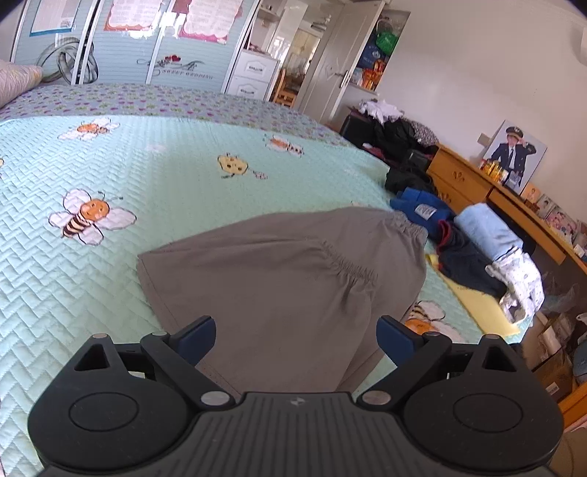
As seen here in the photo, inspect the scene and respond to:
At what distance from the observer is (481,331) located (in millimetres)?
406

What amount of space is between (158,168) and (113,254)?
24.7 centimetres

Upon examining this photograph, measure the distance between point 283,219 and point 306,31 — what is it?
4.825 m

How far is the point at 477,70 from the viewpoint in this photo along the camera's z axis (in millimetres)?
1503

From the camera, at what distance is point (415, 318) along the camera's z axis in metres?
0.372

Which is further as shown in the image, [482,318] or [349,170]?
[349,170]

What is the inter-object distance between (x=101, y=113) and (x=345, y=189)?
79.9 cm

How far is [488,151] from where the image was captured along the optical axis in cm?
158.3

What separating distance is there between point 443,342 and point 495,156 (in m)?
2.164

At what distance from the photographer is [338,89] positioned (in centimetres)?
249.5

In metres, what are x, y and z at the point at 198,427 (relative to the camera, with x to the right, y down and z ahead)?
(-0.021, 0.037, 0.046)

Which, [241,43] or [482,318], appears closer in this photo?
[482,318]

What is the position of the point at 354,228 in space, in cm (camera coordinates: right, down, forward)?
(10.4, -4.4, 48.8)

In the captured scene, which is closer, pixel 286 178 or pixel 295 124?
pixel 286 178

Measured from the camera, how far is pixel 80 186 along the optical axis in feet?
1.081

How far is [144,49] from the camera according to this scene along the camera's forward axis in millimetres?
1486

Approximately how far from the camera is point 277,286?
12.53 inches

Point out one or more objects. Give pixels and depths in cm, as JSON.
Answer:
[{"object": "grey garment", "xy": [286, 271], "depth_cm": 33.8}, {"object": "blue garment", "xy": [421, 209], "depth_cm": 66.4}, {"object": "wooden desk", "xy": [469, 183], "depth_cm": 132.4}, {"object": "yellow sheet", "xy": [477, 304], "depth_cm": 47.2}, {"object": "mint bee-print bedspread", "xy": [109, 257], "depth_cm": 26.2}]
